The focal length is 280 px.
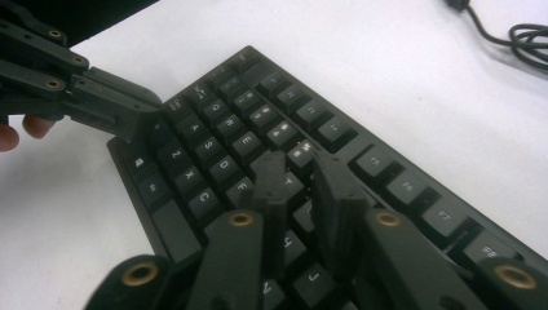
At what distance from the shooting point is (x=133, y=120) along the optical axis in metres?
0.167

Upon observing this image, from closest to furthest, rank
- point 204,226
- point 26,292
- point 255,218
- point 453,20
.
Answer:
point 255,218, point 204,226, point 26,292, point 453,20

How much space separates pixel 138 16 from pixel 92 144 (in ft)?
0.589

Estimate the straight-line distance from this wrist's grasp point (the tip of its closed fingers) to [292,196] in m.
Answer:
0.028

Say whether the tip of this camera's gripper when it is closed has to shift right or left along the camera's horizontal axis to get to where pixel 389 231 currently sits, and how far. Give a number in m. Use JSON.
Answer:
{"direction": "right", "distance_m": 0.018}

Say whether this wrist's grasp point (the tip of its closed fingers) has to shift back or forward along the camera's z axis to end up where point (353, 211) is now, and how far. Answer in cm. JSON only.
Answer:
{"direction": "back", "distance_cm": 4.0}

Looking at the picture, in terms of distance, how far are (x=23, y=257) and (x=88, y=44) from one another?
0.757 ft

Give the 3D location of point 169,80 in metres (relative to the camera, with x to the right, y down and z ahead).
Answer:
(-0.089, -0.064, 0.242)

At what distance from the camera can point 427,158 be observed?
0.519ft

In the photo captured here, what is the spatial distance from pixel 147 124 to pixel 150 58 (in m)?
0.119

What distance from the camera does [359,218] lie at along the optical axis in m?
0.072

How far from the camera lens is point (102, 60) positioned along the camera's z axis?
0.923 ft

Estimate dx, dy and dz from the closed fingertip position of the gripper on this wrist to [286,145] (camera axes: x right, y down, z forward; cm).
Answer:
(-0.2, -1.2, 4.4)

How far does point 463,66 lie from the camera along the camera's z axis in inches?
7.42

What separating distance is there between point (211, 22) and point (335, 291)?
267mm

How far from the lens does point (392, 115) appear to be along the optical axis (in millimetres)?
178

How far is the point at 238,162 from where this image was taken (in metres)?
0.161

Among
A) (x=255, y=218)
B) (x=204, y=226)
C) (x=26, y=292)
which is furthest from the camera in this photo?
(x=26, y=292)

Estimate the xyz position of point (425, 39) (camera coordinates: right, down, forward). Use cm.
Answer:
(11.4, -8.7, 21.0)

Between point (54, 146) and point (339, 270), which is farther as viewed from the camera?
point (54, 146)

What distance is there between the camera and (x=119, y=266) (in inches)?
2.27

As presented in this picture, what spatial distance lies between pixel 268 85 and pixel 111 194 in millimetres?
127

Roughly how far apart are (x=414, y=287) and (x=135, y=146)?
178 mm

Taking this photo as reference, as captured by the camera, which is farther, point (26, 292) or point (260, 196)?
point (26, 292)

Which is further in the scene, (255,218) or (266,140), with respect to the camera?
(266,140)

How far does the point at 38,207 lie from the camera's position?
0.194 metres

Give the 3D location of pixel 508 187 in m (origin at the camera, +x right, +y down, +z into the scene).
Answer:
(0.119, 0.017, 0.141)
